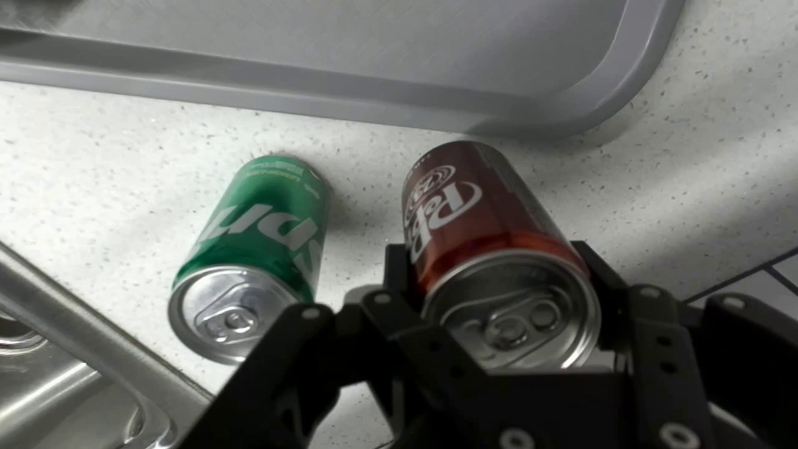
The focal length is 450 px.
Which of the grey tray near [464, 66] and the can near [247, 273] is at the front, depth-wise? can
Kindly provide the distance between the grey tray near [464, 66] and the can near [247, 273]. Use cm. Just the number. 15
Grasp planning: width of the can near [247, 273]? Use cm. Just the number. 5
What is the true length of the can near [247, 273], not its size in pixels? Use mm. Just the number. 107
